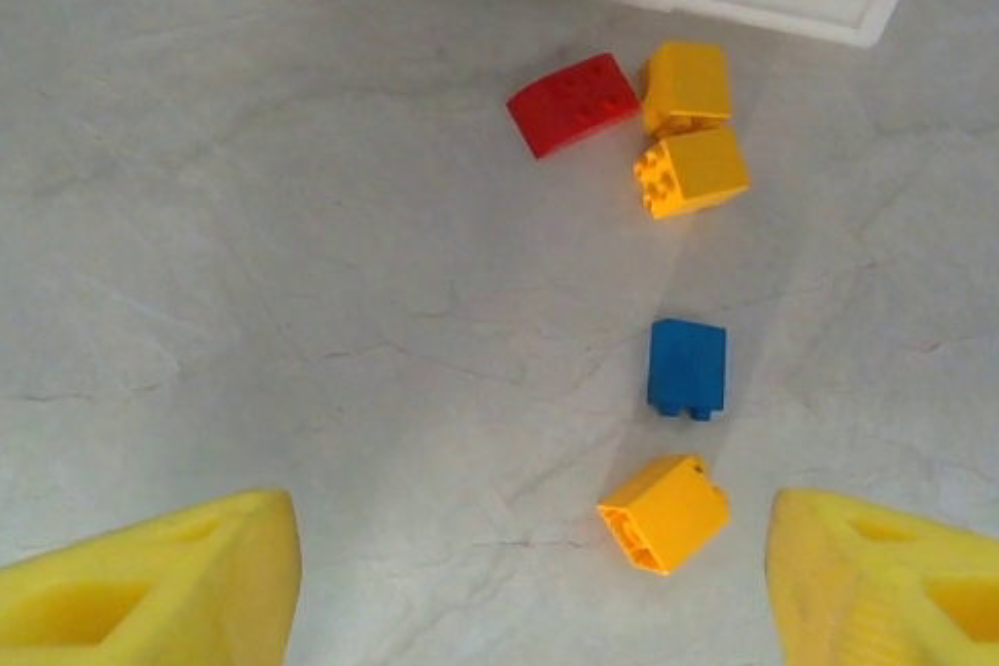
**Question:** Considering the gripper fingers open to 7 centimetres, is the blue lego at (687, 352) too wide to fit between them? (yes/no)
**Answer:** no

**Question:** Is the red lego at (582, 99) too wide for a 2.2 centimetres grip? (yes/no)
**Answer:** yes

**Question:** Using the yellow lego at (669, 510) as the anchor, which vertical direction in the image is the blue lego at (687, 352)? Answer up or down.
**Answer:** up

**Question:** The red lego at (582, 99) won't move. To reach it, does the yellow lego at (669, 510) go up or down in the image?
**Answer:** up

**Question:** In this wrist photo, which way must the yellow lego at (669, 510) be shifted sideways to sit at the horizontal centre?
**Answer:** left

